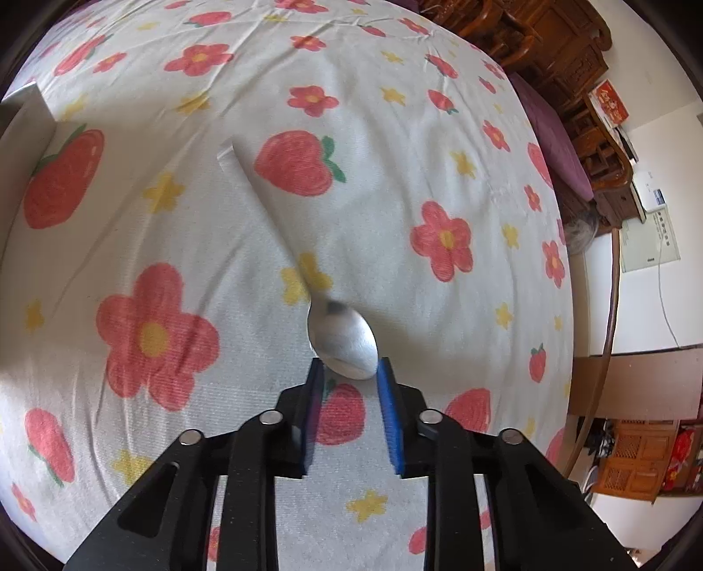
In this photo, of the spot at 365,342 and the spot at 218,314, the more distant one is the spot at 365,342.
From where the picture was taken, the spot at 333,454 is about 12.5 cm away.
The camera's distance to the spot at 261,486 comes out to 4.9 cm.
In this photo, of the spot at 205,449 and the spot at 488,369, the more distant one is the spot at 488,369.
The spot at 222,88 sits 12.8 cm from the camera.
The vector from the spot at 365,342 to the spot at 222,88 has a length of 19.3 cm.
